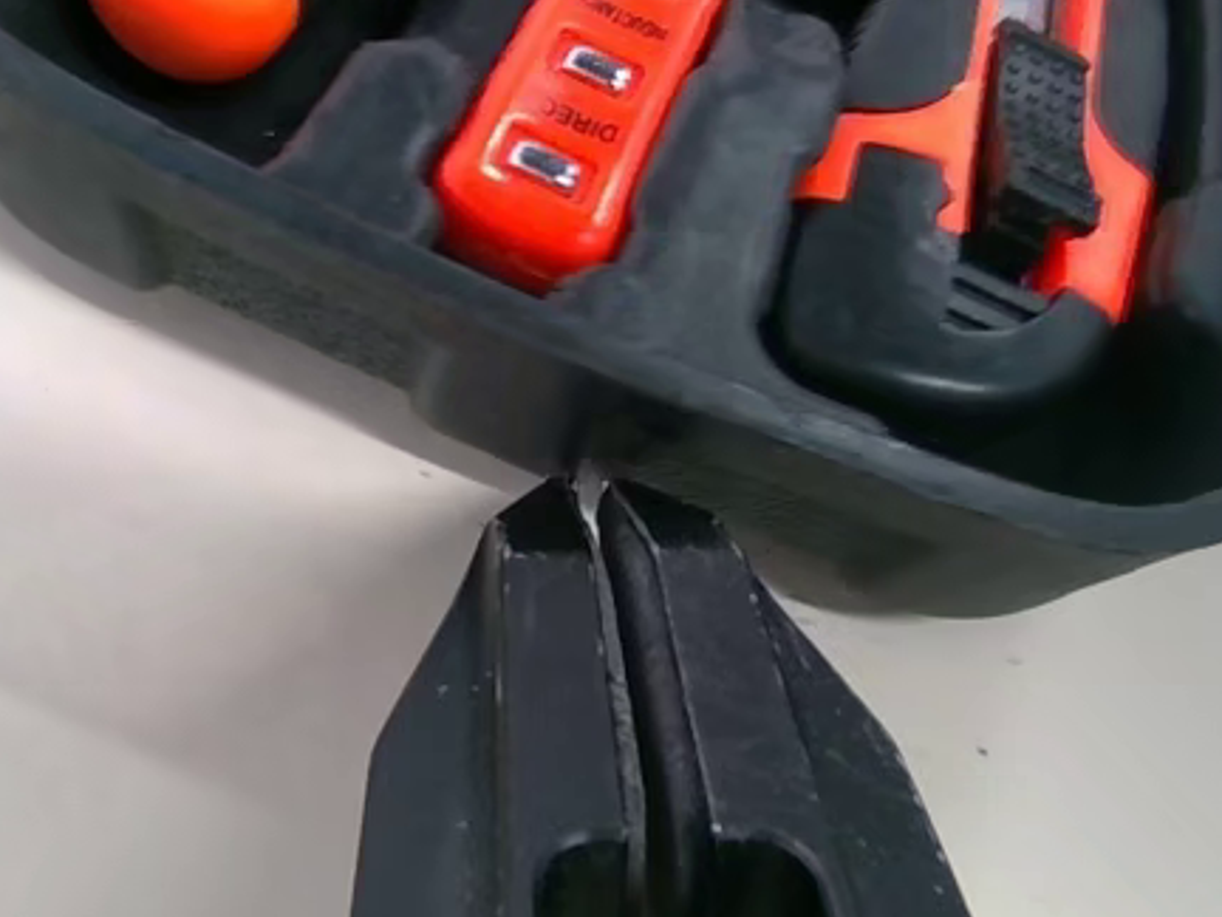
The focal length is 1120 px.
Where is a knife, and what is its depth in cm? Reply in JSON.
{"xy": [1039, 66], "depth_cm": 11.5}
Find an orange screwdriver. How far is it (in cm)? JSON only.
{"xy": [615, 35], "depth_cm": 10.7}
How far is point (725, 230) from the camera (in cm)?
10.0
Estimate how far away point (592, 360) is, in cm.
8.5
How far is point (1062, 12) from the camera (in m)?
0.120
